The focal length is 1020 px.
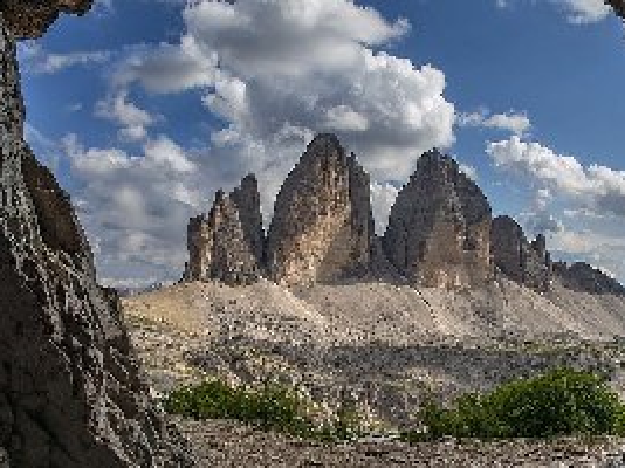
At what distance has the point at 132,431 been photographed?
7929 mm

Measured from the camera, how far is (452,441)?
20318 mm

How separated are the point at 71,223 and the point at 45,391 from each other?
2157mm

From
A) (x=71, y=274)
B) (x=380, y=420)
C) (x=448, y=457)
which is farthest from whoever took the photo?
(x=380, y=420)

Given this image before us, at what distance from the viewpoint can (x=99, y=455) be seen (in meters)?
7.05

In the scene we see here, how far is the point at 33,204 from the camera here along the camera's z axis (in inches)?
333

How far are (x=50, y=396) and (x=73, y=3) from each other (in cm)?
817

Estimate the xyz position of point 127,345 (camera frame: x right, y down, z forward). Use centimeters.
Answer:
(-157, 95, 890)

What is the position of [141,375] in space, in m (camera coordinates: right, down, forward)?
(-1.45, 1.21, 8.87)

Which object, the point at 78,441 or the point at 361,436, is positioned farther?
the point at 361,436

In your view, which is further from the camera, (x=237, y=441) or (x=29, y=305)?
(x=237, y=441)

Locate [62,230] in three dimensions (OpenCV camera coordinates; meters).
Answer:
(-2.03, -0.03, 8.52)

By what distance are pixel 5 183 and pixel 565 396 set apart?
17510 mm

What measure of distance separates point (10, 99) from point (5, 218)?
1.58 metres

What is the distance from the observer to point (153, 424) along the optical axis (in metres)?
8.72

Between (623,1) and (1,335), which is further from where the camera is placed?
(623,1)

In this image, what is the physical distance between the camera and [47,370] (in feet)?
22.2

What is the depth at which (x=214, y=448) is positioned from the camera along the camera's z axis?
699 inches

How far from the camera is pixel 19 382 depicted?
21.8 feet

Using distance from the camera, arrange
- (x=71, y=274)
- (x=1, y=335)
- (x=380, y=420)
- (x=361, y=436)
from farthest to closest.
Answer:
(x=380, y=420) → (x=361, y=436) → (x=71, y=274) → (x=1, y=335)

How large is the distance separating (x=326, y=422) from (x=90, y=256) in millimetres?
18363

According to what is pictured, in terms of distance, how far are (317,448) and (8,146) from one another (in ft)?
40.2

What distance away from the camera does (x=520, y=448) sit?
1902 cm
